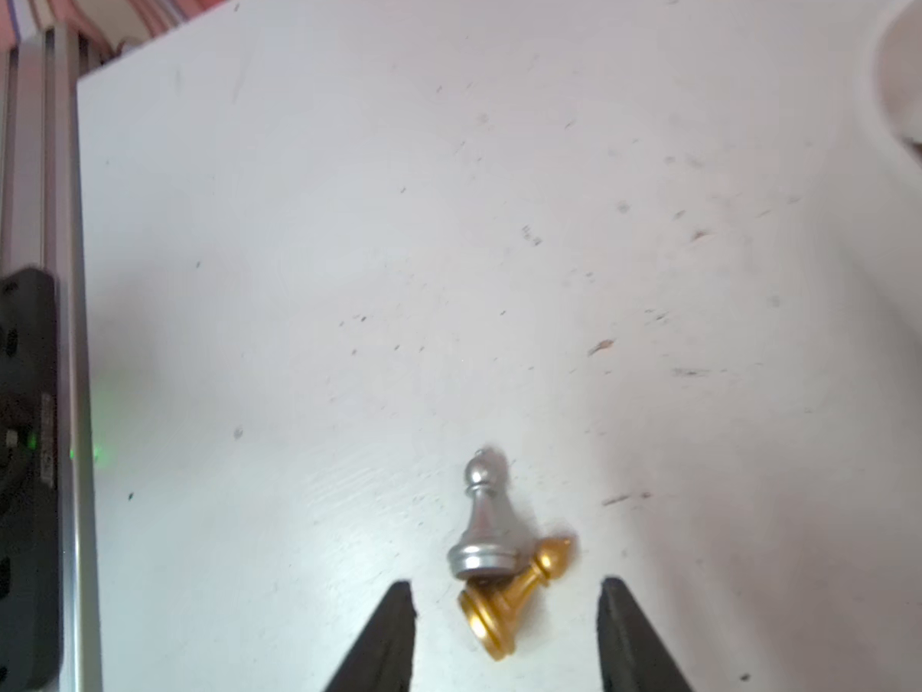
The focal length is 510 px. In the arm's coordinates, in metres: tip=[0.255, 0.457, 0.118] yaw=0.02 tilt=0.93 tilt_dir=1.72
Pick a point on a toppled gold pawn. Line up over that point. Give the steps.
Toppled gold pawn: at (513, 599)
Spot straight below the gripper: (559, 594)
Gap right in the picture ~ -0.015 m
Gap up in the picture ~ -0.002 m
Picture right, in the arm's axes = (cos(yaw), sin(yaw)) = (cos(0.02), sin(0.02)) = (1.000, 0.020)
Picture up, in the arm's axes = (-sin(yaw), cos(yaw)) = (-0.020, 1.000)
Move = gap right * picture right + gap up * picture up = -0.015 * (1.000, 0.020) + (-0.002) * (-0.020, 1.000) = (-0.015, -0.002) m
Target = tip + move = (0.255, 0.457) + (-0.015, -0.002) = (0.240, 0.455) m
Distance to move = sqrt((-0.015)**2 + (-0.002)**2) = 0.015 m
Lined up already (within 0.02 m)? 0.015 < 0.02, so yes
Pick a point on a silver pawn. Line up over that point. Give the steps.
Silver pawn: at (486, 523)
Spot straight below the gripper: (559, 594)
Gap right in the picture ~ -0.027 m
Gap up in the picture ~ 0.022 m
Picture right, in the arm's axes = (cos(yaw), sin(yaw)) = (cos(0.02), sin(0.02)) = (1.000, 0.020)
Picture up, in the arm's axes = (-sin(yaw), cos(yaw)) = (-0.020, 1.000)
Move = gap right * picture right + gap up * picture up = -0.027 * (1.000, 0.020) + 0.022 * (-0.020, 1.000) = (-0.027, 0.021) m
Target = tip + move = (0.255, 0.457) + (-0.027, 0.021) = (0.228, 0.478) m
Distance to move = sqrt((-0.027)**2 + 0.021**2) = 0.034 m
Lined up already (within 0.02 m)? 0.034 >= 0.02, so no
